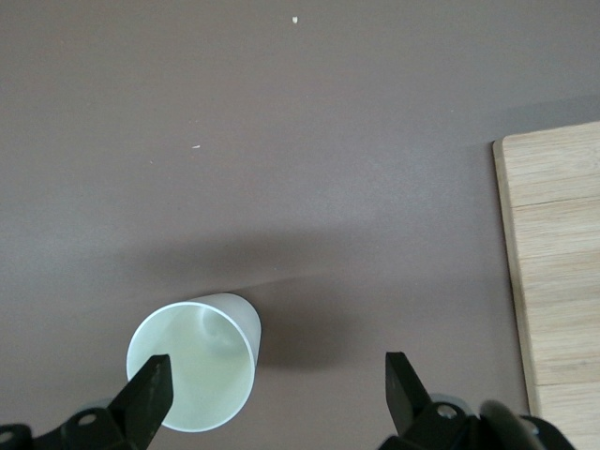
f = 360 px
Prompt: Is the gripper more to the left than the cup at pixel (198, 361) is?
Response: Nope.

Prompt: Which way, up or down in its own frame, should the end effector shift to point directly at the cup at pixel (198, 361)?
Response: Down.

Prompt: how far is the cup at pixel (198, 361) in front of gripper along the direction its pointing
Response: About 9.7 cm.

